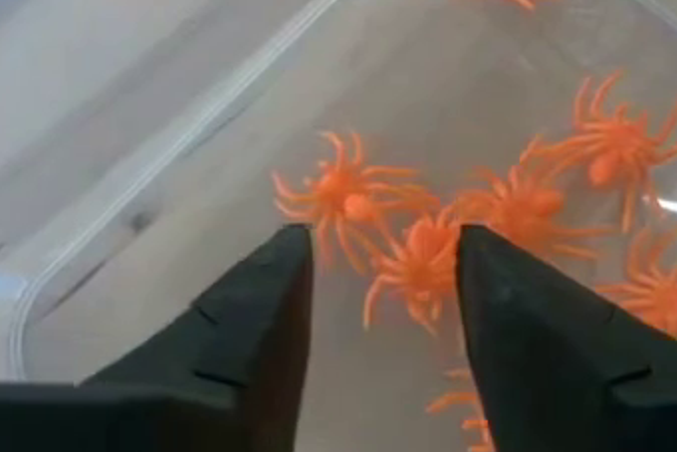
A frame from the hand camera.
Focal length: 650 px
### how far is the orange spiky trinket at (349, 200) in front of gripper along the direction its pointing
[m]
0.045 m

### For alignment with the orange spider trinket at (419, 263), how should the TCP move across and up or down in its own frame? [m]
right: 0.010 m, then down: 0.021 m

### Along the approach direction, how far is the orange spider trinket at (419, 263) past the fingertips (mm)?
34 mm

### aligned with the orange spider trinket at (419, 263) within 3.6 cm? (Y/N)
Y

